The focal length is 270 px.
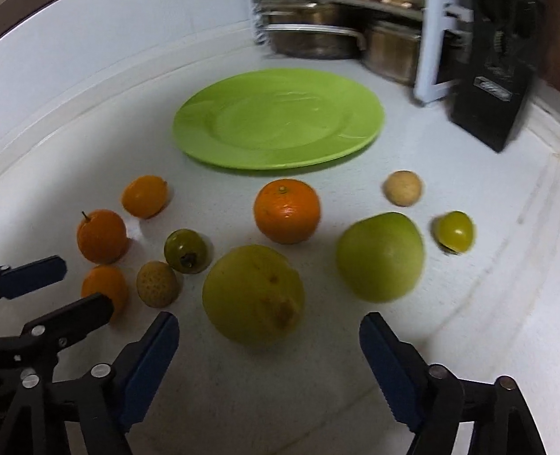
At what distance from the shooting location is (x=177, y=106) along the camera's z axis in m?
0.329

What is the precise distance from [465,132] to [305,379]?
316mm

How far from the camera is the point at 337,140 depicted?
0.223m

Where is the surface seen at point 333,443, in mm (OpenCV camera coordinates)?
(28, 106, 103)

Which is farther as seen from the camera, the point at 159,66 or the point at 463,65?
the point at 159,66

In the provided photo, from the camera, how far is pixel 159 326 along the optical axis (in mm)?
90

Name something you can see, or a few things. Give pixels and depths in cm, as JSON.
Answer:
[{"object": "large yellow-green fruit", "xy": [253, 294], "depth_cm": 11.0}, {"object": "small green fruit", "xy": [454, 231], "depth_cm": 15.3}]

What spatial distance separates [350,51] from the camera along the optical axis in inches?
15.71

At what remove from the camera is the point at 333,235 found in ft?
0.593

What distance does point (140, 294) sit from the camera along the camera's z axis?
0.476 ft

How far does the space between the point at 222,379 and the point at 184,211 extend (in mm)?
128

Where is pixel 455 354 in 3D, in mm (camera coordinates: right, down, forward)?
(103, 73, 123)

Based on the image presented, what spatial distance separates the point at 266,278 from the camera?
114mm

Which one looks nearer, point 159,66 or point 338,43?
point 338,43

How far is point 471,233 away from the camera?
150 millimetres

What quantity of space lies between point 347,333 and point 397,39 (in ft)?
1.231

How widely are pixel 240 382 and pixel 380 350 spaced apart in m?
0.079

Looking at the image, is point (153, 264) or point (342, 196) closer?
point (153, 264)
